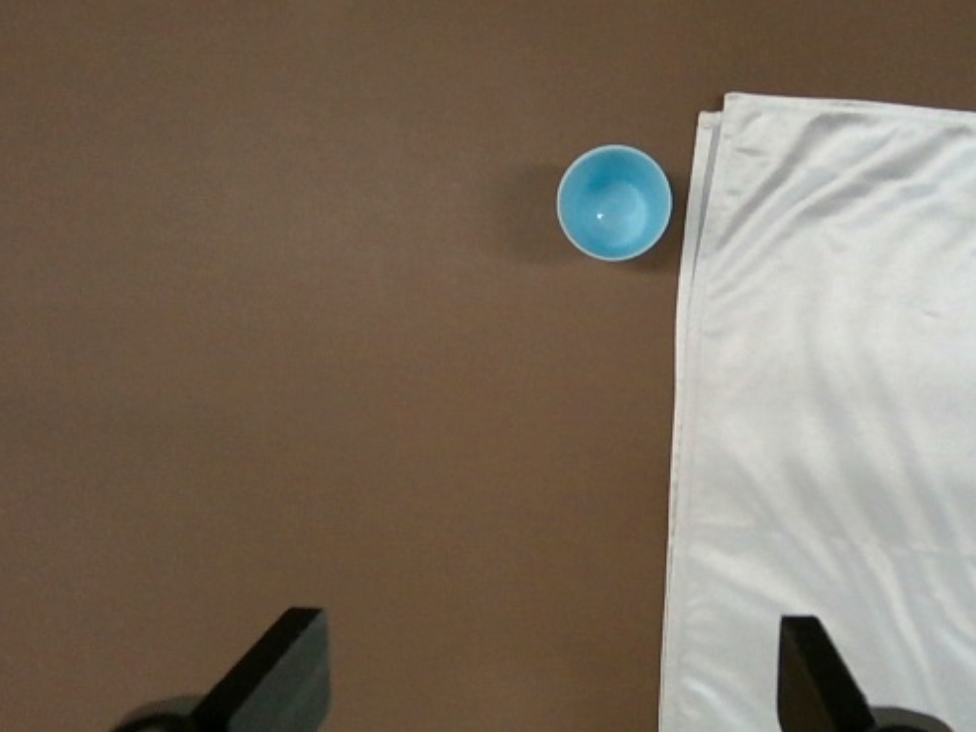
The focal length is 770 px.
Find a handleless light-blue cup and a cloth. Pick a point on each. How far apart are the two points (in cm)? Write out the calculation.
Handleless light-blue cup: pixel (611, 193), depth ≈ 58.6 cm
Cloth: pixel (951, 441), depth ≈ 60.9 cm
Offset across the image ≈ 33.1 cm
Depth offset = 60.9 − 58.6 = 2.3 cm
Total distance = √(offset across the image² + depth offset²) = √(33.1² + 2.3²) = 33.2 cm
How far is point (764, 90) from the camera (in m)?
0.588
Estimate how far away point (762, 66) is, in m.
0.586
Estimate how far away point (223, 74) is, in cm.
59.3
